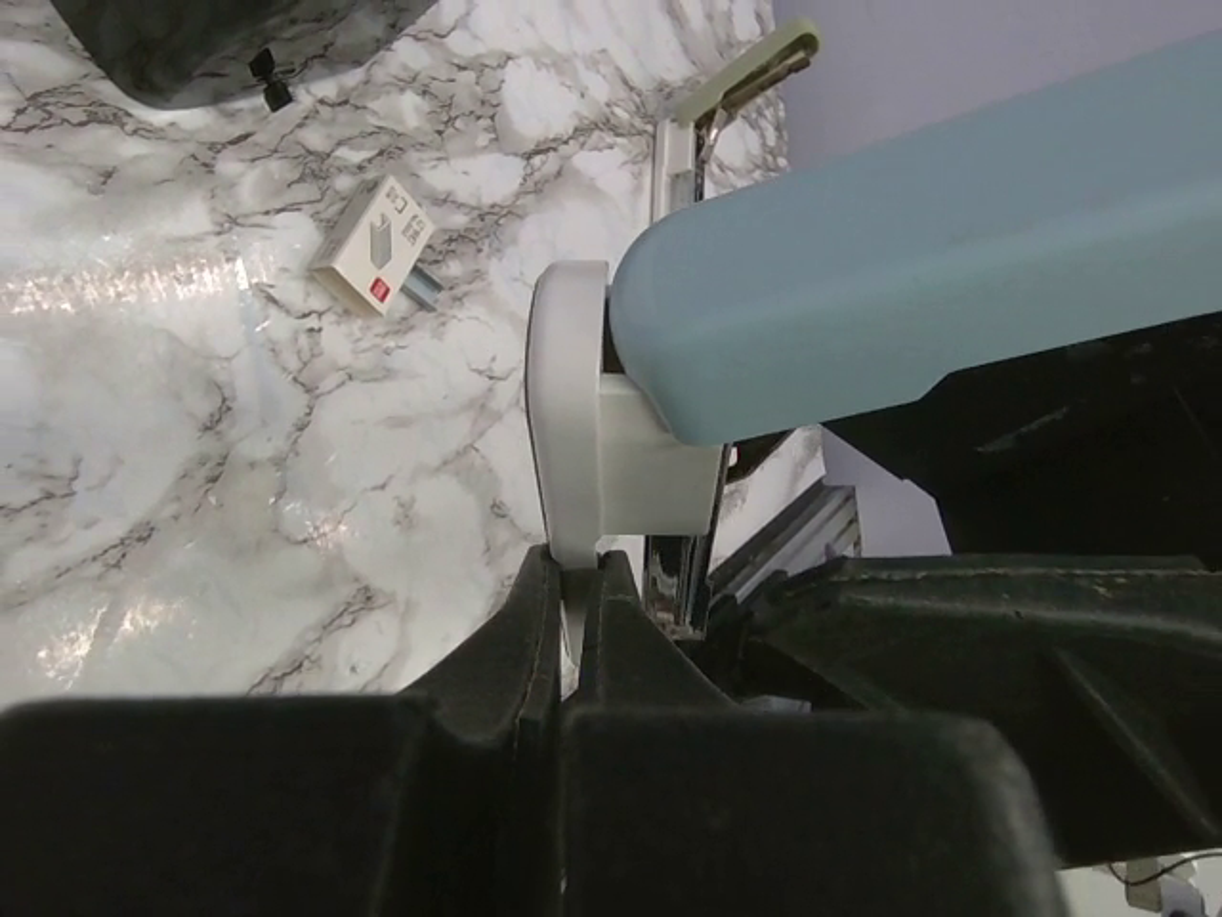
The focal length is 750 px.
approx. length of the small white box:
5.5 centimeters
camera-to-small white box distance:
31.0 centimeters
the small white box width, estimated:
3.4 centimeters
